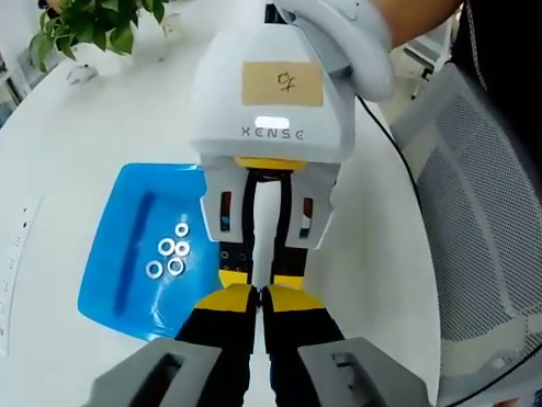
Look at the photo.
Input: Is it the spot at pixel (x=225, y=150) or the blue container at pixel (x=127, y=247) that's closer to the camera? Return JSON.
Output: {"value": "spot at pixel (x=225, y=150)"}
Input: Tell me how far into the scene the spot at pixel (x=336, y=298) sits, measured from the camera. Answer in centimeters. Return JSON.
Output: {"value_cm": 20.9}
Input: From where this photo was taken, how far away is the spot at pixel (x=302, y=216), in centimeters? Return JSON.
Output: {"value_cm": 14.8}
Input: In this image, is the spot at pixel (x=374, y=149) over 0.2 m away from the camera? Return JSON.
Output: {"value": true}
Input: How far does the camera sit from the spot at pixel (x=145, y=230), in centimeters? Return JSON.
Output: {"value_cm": 23.2}
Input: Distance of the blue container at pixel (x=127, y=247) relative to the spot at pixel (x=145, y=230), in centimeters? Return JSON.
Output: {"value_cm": 2.9}
